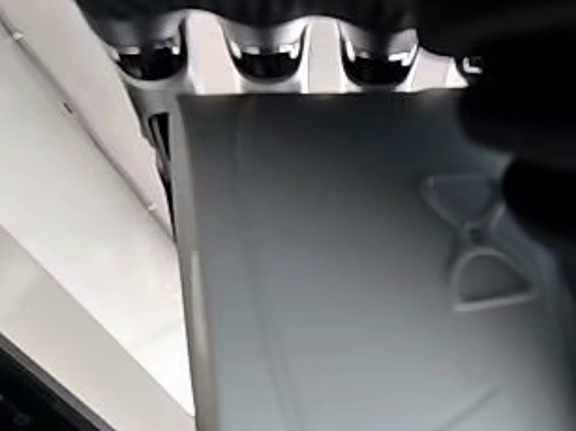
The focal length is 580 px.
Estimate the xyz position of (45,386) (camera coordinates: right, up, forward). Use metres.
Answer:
(-0.146, -0.106, 0.370)

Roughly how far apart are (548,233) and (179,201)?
0.180 ft

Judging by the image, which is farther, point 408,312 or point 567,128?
point 408,312

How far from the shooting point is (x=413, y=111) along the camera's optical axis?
0.092m

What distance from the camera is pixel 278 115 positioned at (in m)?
0.091

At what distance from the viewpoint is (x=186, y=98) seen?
93 mm

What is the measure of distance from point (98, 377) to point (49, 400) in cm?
4.2

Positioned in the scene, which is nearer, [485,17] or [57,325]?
[485,17]

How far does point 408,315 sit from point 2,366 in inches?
13.39

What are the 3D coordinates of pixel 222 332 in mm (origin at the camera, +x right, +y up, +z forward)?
(-9, -15, 77)

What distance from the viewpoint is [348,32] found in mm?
124

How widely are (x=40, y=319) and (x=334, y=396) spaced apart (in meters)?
0.296

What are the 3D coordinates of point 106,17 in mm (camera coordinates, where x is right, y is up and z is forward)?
(-26, 29, 99)

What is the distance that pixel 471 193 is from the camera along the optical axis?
0.279 feet

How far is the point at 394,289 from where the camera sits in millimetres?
80

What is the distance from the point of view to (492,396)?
7.7 centimetres

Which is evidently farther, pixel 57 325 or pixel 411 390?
pixel 57 325

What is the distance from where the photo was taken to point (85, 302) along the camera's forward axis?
348 mm

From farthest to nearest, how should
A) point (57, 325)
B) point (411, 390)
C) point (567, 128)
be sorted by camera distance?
point (57, 325) → point (411, 390) → point (567, 128)

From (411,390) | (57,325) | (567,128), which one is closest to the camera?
(567,128)

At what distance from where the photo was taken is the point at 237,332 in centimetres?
7.7

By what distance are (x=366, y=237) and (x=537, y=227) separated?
25 millimetres

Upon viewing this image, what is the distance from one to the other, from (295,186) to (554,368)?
0.046 metres
